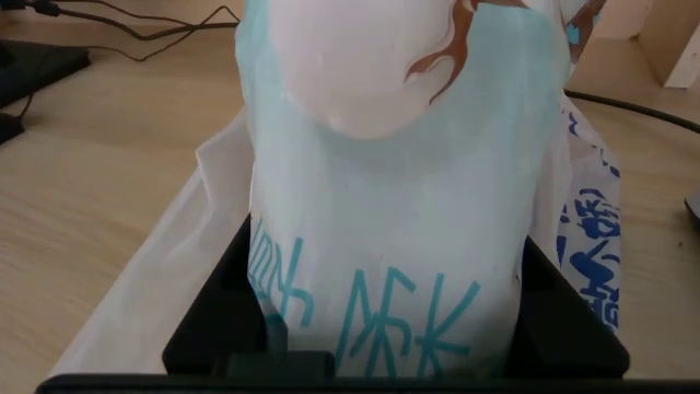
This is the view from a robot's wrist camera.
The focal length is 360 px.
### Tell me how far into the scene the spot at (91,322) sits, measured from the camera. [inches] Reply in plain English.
The spot at (91,322) lies at roughly 9.4 inches from the camera.

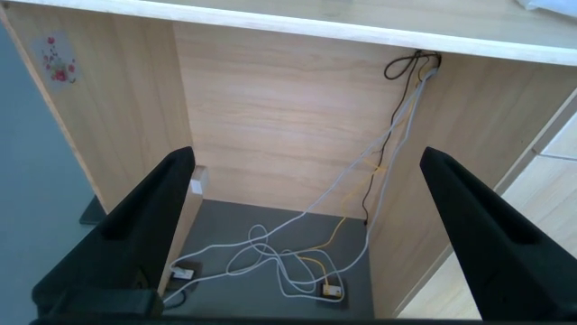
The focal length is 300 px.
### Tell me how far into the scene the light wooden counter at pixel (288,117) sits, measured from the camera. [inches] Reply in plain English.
The light wooden counter at pixel (288,117) lies at roughly 41.6 inches from the camera.

